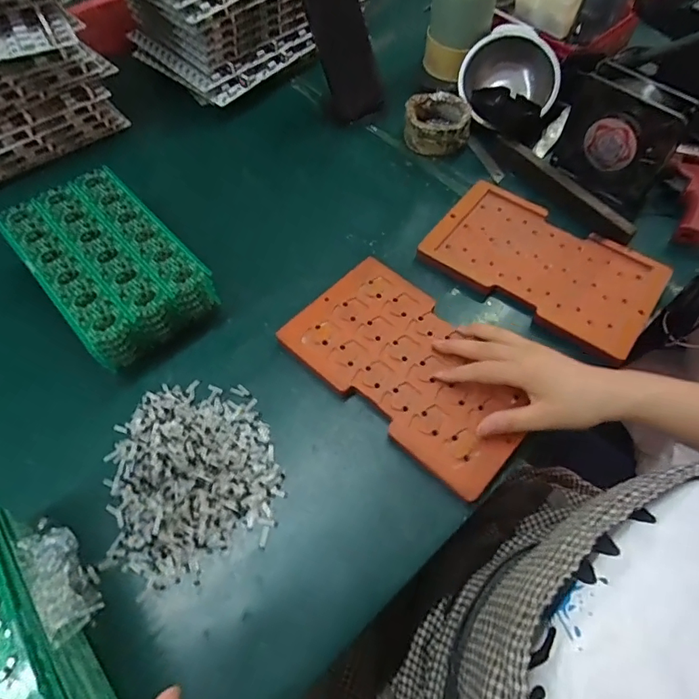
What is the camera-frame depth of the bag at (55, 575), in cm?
31.8
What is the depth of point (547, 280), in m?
0.521
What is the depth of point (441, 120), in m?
0.597
